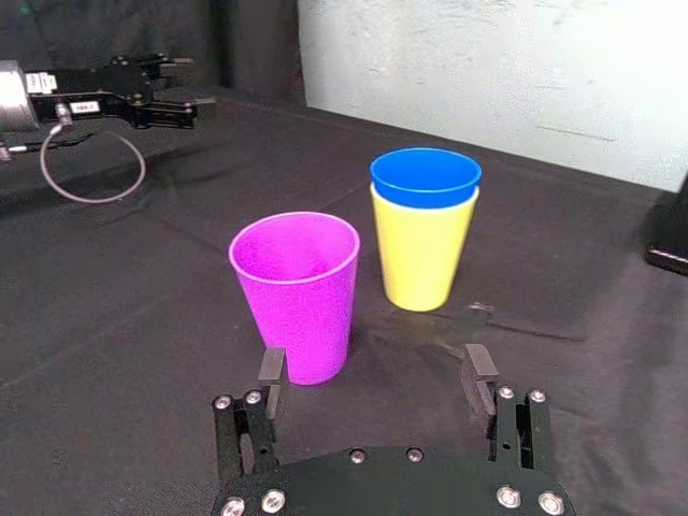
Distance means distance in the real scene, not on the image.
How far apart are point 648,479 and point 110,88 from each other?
18.53 inches

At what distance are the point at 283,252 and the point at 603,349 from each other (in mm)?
200

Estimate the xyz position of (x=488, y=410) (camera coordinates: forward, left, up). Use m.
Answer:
(0.153, -0.051, -0.053)

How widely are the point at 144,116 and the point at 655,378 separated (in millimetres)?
435

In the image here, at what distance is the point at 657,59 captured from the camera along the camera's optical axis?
0.570m

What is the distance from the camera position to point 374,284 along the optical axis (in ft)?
1.021

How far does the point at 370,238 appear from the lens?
0.364 m

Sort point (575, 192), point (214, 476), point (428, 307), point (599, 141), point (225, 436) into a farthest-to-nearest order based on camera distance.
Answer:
point (599, 141) → point (575, 192) → point (428, 307) → point (214, 476) → point (225, 436)

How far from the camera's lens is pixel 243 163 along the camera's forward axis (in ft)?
1.662

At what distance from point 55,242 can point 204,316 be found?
0.633 ft

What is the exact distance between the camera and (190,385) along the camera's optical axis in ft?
0.791

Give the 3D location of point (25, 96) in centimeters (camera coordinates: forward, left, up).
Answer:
(34.5, 26.5, 13.9)

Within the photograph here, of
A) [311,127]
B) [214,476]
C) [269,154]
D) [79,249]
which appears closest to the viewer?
[214,476]

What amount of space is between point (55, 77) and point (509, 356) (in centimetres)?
43.0

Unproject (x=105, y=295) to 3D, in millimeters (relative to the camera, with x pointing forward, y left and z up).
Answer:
(311, 179, -22)

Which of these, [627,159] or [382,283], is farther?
[627,159]

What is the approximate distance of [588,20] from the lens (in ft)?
1.981

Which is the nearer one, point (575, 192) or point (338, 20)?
point (575, 192)

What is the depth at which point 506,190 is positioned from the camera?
426mm

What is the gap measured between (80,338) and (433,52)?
29.97 inches

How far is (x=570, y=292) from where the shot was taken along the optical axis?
296 millimetres

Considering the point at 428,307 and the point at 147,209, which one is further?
the point at 147,209

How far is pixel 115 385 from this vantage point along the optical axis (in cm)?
24.2
